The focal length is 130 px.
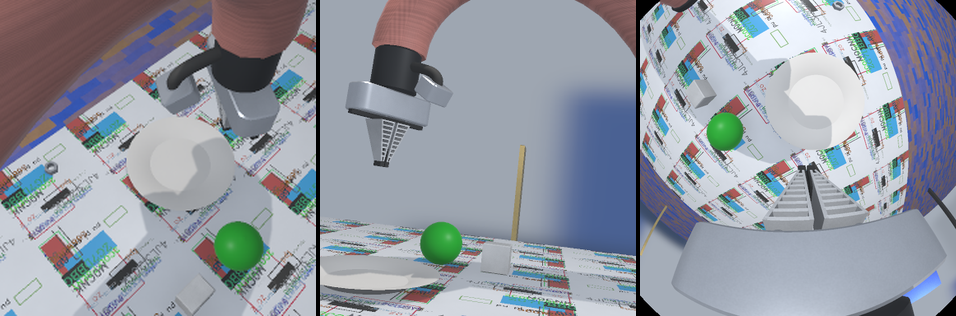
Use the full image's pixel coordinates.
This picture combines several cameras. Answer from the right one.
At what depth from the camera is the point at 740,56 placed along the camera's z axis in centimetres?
16.2

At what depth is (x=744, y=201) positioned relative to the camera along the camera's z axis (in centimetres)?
33.1

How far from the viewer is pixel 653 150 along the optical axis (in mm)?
227

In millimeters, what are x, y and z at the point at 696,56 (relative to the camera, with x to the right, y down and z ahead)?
(-198, -199, 142)

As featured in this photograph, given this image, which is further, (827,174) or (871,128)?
(827,174)

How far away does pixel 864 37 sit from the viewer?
5.80 inches

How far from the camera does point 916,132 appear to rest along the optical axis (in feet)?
3.31

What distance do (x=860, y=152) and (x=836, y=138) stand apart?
0.268ft

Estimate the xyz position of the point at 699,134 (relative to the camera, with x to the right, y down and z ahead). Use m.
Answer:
(-0.216, -0.051, 0.226)

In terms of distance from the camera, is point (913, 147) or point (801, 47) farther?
point (913, 147)

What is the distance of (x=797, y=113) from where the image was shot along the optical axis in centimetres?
22.1

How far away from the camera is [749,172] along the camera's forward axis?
283mm

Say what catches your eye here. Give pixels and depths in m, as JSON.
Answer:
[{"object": "plate", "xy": [814, 101], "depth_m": 0.211}, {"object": "ball", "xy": [724, 131], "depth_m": 0.170}, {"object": "block", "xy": [700, 93], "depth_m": 0.150}]

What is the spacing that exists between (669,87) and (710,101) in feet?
0.45

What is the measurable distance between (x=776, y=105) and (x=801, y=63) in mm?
83

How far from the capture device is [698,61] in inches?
5.87

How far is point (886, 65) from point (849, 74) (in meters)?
0.10
